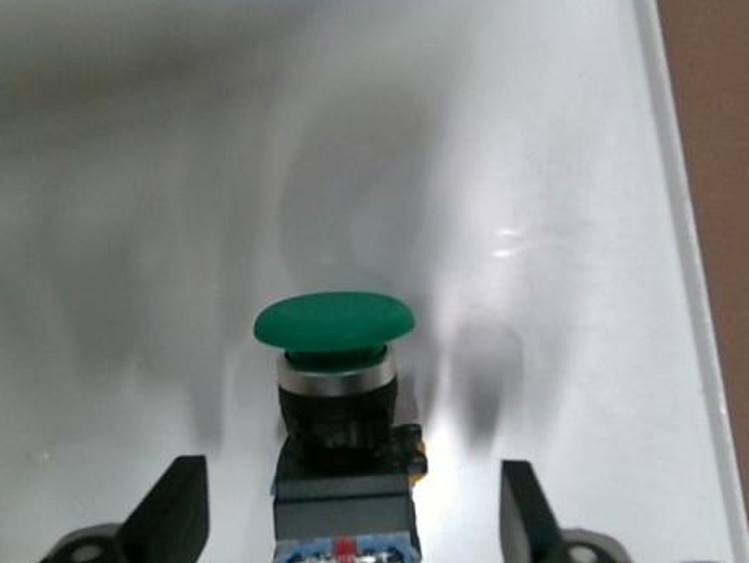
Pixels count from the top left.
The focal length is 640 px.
Q1. how much sideways and how much vertical for the gripper to target the green-capped button @ (324,328)
A1. Left 0.007 meters; up 0.044 meters.

